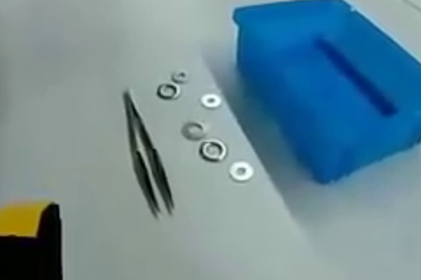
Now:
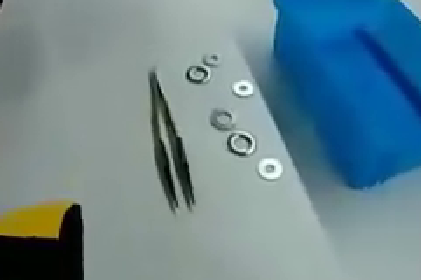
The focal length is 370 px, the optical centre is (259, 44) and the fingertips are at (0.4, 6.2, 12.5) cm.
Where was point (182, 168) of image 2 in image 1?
[160, 177]
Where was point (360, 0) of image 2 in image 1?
[318, 11]
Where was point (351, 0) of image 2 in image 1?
[309, 11]
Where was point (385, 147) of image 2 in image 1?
[348, 144]
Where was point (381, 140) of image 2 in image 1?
[344, 138]
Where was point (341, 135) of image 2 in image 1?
[305, 136]
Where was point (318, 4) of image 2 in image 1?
[278, 17]
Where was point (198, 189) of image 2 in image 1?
[176, 195]
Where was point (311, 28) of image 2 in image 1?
[272, 41]
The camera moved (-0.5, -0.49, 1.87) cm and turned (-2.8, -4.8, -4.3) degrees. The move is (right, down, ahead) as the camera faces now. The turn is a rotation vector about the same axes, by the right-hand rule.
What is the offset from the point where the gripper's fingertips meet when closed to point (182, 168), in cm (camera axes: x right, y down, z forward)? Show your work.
Match in image 1: (160, 177)
Lens distortion: too large to triangulate
Estimated depth ≈ 21.8 cm
Right of the camera ≈ -4.8 cm
Down from the camera ≈ 7.7 cm
Offset = (right, down, depth) - fingertips = (-4.8, 7.7, 21.8) - (0.4, 6.2, 12.5) = (-5.2, 1.5, 9.3) cm
Would closing now pinch that exact spot? no
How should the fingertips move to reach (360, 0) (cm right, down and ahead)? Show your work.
Match in image 1: (318, 11)
Lens distortion: small
Corrected for the turn = (318, 11) rotated by (2.8, 4.8, 4.3) degrees = (354, -2)
Shift in x = 354 - 360 = -6 px, too small to triangulate
Estimated depth ≈ 33.7 cm
Right of the camera ≈ 9.5 cm
Down from the camera ≈ -4.1 cm
Offset = (right, down, depth) - fingertips = (9.5, -4.1, 33.7) - (0.4, 6.2, 12.5) = (9.1, -10.3, 21.2) cm
Would closing now pinch that exact spot? no
